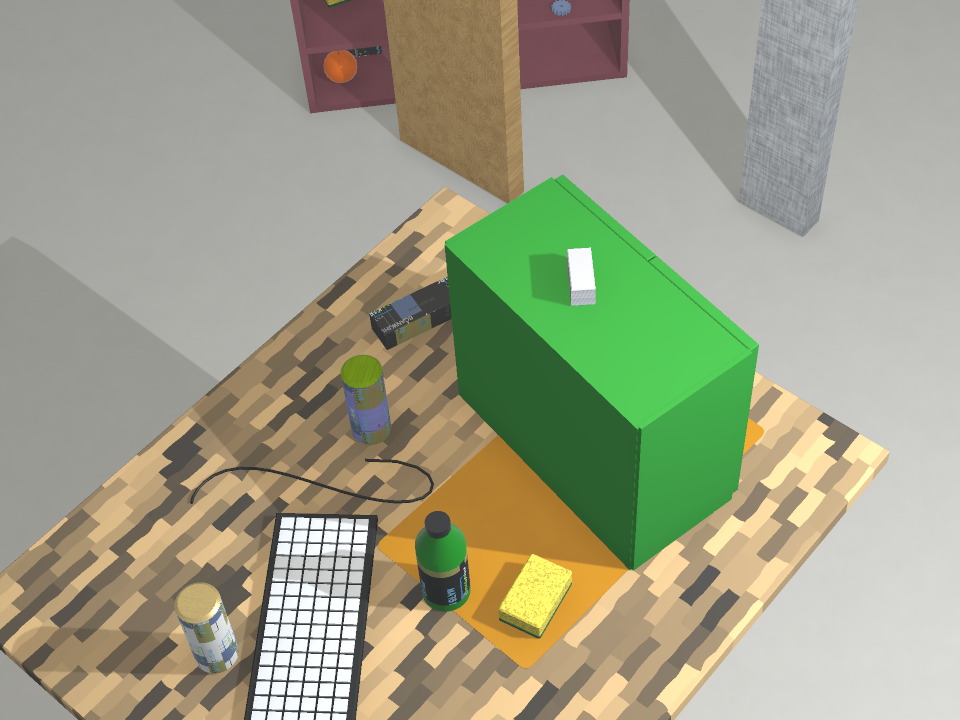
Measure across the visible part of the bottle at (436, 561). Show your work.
Real span ≈ 5.9 cm
Edge pixels: (417, 564), (467, 557)
Apparent span = √((467 − 417)² + (564 − 557)²) = 50 px
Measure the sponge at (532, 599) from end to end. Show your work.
Real span ≈ 9.4 cm
Edge pixels: (516, 628), (554, 563)
Apparent span = √((554 − 516)² + (628 − 563)²) = 75 px
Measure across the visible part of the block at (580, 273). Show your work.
Real span ≈ 6.9 cm
Edge pixels: (578, 248), (584, 304)
Apparent span = √((584 − 578)² + (304 − 248)²) = 56 px
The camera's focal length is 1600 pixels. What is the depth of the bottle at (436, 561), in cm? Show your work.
Distance = focal length × real span / apparent span = 1600 × 5.9 / 50 = 188.8 cm
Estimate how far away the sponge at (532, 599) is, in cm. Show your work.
Distance = focal length × real span / apparent span = 1600 × 9.4 / 75 = 200.5 cm
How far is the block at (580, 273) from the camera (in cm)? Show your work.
Distance = focal length × real span / apparent span = 1600 × 6.9 / 56 = 197.1 cm
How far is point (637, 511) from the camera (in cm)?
187.6
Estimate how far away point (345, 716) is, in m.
1.864
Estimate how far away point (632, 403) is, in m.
1.764
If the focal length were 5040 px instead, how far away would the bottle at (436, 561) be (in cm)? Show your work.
Distance = focal length × real span / apparent span = 5040 × 5.9 / 50 = 594.7 cm
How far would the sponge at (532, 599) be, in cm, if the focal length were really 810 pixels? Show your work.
Distance = focal length × real span / apparent span = 810 × 9.4 / 75 = 101.5 cm
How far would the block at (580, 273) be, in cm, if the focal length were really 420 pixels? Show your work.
Distance = focal length × real span / apparent span = 420 × 6.9 / 56 = 51.8 cm
